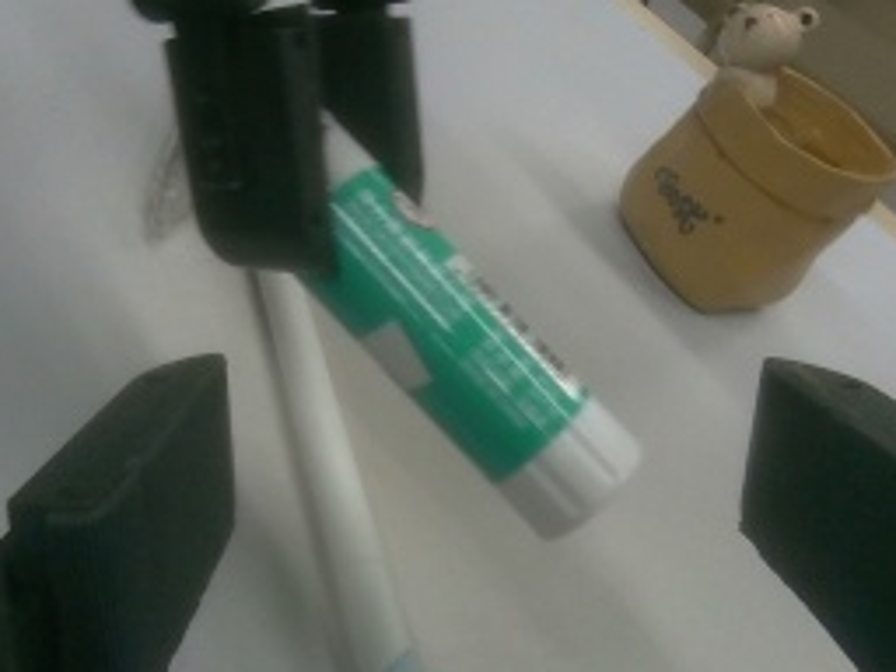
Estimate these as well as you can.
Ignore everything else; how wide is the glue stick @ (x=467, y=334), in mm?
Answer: 23 mm
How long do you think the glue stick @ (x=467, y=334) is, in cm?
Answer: 6.6 cm
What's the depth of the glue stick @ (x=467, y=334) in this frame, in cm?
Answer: 13.0 cm
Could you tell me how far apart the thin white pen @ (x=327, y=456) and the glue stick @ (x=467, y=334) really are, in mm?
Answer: 81 mm
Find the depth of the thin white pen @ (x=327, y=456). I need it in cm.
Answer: 19.8 cm
